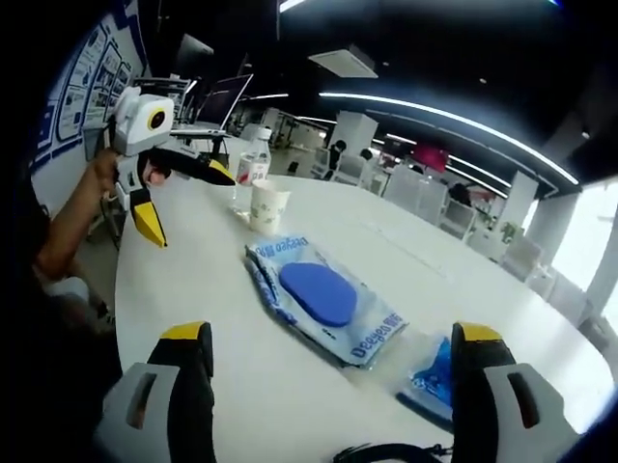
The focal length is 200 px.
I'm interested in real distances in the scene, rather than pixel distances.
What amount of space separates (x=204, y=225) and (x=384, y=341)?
32.8cm

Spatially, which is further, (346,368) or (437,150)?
(437,150)

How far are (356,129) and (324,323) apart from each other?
16.162ft

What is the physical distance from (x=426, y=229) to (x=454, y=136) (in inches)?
184.01

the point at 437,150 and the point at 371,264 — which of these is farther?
the point at 437,150

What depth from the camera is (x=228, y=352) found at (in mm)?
143

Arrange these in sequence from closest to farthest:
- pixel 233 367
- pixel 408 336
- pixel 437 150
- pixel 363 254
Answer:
pixel 233 367, pixel 408 336, pixel 363 254, pixel 437 150

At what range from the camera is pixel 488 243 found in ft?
7.586

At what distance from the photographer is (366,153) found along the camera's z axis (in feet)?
11.364

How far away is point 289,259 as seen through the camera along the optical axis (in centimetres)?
28.2

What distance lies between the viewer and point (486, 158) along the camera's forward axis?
145.13 inches

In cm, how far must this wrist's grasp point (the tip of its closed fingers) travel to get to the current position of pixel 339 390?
8.4

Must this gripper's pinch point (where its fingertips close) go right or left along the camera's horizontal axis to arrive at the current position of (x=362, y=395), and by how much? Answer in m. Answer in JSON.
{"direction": "right", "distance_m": 0.019}

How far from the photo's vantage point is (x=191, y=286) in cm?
19.0

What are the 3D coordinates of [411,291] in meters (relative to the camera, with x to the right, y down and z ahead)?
(0.147, 0.101, 0.333)

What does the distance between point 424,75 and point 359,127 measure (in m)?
2.205

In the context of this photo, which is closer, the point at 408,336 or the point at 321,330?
the point at 321,330

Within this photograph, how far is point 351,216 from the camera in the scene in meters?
0.614

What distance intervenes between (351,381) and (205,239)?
0.277m

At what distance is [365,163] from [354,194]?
2255 mm

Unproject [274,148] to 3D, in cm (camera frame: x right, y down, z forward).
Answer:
(-140.2, -224.8, 484.7)

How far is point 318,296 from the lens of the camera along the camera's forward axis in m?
0.229

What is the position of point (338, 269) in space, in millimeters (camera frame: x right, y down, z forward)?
(13, 49, 285)

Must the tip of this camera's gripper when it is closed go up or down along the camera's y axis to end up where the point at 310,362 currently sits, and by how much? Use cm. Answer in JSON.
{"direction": "down", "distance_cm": 6.4}

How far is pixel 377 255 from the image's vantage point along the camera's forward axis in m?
0.428

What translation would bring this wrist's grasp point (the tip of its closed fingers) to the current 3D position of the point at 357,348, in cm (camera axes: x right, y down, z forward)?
(1.6, 5.4, 4.6)

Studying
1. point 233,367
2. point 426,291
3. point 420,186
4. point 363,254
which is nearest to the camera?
point 233,367
